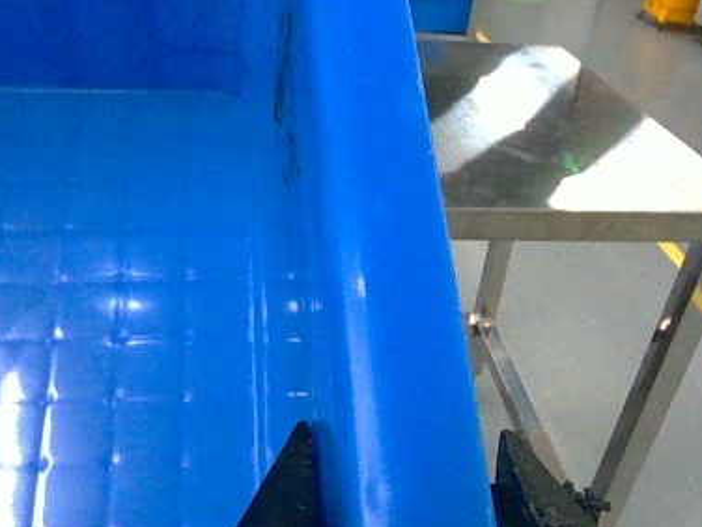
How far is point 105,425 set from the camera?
23.0 centimetres

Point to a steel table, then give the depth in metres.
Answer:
[574, 157], 0.906 metres

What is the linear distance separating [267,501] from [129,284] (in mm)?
187

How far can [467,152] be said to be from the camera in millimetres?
897

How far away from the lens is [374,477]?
0.077 metres

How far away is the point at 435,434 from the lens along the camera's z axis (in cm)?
8.0

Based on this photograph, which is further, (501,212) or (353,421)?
(501,212)

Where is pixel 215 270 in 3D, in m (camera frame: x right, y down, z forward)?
(-0.047, 0.002, 0.258)

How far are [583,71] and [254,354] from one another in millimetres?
1033

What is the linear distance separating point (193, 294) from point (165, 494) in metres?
0.067

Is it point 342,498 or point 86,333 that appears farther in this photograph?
point 86,333

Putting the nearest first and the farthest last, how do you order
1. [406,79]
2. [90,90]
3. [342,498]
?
[342,498]
[406,79]
[90,90]

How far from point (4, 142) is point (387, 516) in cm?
24.6

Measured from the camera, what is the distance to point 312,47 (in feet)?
0.362

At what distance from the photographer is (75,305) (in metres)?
0.247

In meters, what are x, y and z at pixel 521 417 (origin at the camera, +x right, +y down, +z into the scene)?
(0.311, 0.283, 1.391)

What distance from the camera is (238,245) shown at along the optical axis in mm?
263

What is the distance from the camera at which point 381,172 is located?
0.313 ft
